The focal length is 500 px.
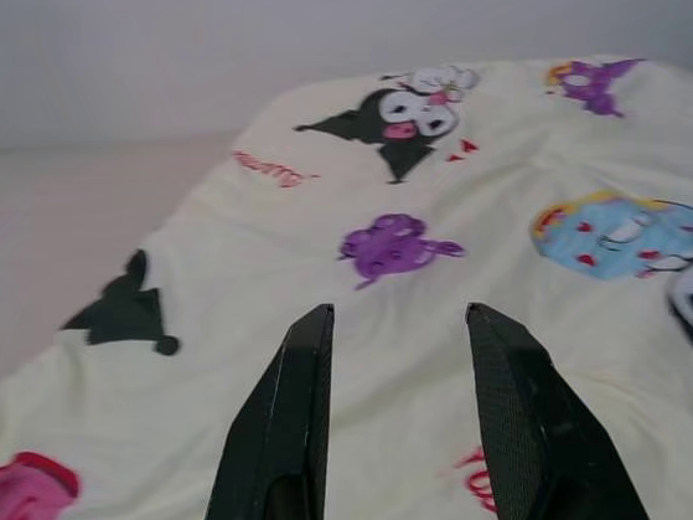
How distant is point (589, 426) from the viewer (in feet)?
0.25

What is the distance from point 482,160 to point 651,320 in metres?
0.28

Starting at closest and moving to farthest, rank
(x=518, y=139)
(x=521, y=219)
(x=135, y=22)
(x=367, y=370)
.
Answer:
(x=367, y=370), (x=521, y=219), (x=518, y=139), (x=135, y=22)

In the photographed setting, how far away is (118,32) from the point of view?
0.87 meters

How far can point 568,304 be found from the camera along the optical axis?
34.6cm

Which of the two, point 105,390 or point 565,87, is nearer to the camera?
point 105,390

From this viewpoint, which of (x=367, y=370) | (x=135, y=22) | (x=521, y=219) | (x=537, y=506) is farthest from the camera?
(x=135, y=22)

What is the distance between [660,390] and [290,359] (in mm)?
282

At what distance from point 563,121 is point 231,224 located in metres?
0.40

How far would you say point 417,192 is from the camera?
20.31 inches

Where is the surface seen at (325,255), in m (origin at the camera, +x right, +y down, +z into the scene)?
(-0.018, -0.004, 0.438)

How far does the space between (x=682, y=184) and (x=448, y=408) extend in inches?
12.68

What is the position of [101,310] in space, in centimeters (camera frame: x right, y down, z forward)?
(-20.9, 4.3, 42.9)

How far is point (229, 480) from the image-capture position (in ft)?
0.22

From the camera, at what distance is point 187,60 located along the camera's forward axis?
873 millimetres

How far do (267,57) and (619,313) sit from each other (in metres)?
0.71

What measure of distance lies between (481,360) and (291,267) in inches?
13.39

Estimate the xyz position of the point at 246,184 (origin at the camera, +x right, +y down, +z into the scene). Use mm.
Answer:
(-118, -89, 591)

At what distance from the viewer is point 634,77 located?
0.61 metres

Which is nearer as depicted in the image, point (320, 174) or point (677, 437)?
point (677, 437)

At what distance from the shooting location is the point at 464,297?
1.203ft

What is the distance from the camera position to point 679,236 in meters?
0.38
